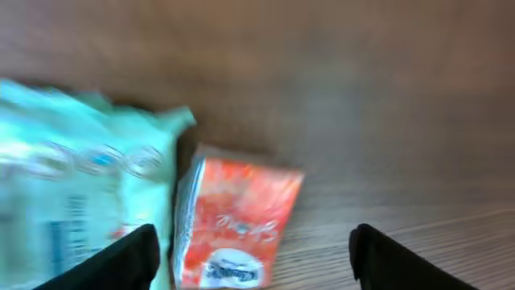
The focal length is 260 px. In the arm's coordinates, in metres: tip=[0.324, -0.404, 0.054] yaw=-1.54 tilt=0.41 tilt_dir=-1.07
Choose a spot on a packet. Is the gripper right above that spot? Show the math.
Packet: pixel (236, 196)
Spot straight below the gripper: (232, 199)
Gap right in the picture ≈ 0.003 m
Gap up in the picture ≈ 0.001 m
Picture right, in the arm's axes = (cos(yaw), sin(yaw)) = (cos(-1.54), sin(-1.54)) = (0.031, -1.000)
Picture up, in the arm's axes = (-sin(yaw), cos(yaw)) = (1.000, 0.031)
Move = gap right × picture right + gap up × picture up = 0.003 × (0.031, -1.000) + 0.001 × (1.000, 0.031) = (0.001, -0.003) m
Target = tip + move = (0.324, -0.404) + (0.001, -0.003) = (0.325, -0.407) m
Length of the move = √(0.001² + (-0.003)²) = 0.003 m
Lined up (within 0.02 m)? 0.003 < 0.02, so yes
